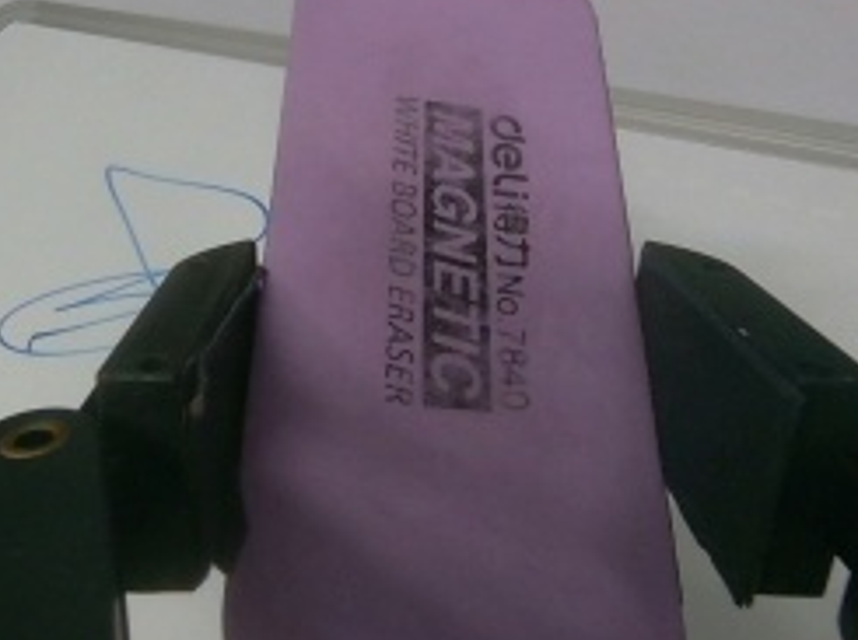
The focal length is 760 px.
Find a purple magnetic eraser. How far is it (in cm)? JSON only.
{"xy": [460, 550], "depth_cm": 8.1}
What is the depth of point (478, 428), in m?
0.088
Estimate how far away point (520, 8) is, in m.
0.143
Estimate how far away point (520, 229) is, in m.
0.102
